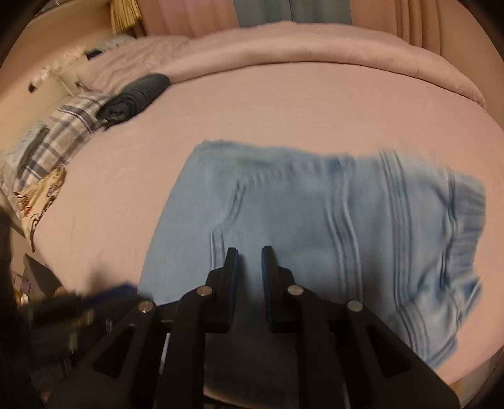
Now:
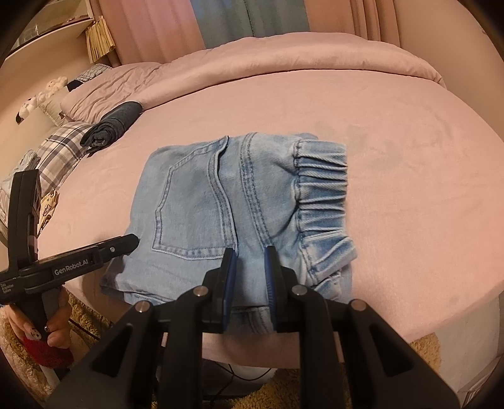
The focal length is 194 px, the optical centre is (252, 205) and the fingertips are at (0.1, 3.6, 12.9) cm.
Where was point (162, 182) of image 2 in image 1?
[223, 193]
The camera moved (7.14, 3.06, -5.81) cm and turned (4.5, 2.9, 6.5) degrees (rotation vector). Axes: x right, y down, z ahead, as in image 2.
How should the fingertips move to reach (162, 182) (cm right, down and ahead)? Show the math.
Same point in image 1: (223, 193)
Lens distortion: too large to triangulate
Depth by eye ≈ 19.7 cm
Right of the camera ≈ -10.1 cm
Down from the camera ≈ -2.6 cm
From the fingertips = (right, down, depth) − fingertips = (-10.1, -2.6, 19.7) − (0.1, 3.6, 12.9) = (-10.2, -6.2, 6.8) cm
Between the fingers? no
